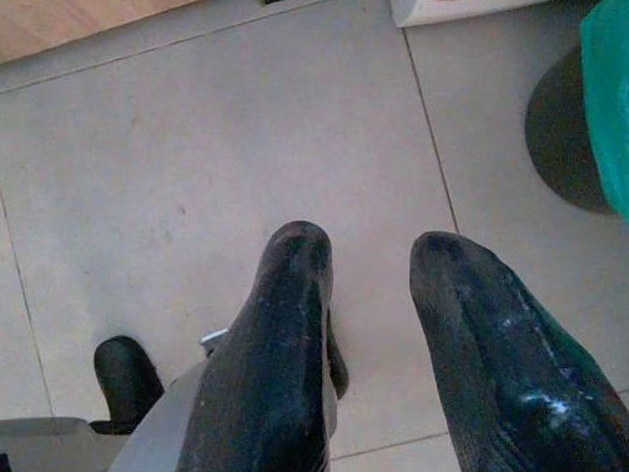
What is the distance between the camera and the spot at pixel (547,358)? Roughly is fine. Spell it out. Six centimetres.
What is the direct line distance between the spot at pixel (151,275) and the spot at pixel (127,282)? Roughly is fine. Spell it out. Three centimetres.
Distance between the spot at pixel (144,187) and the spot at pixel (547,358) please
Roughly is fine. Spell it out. Sixty-six centimetres.
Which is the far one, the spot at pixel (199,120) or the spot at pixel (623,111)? The spot at pixel (199,120).
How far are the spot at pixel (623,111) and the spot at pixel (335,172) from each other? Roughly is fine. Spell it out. Thirty-five centimetres.
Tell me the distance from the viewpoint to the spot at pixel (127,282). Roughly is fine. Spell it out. Sixty-six centimetres.
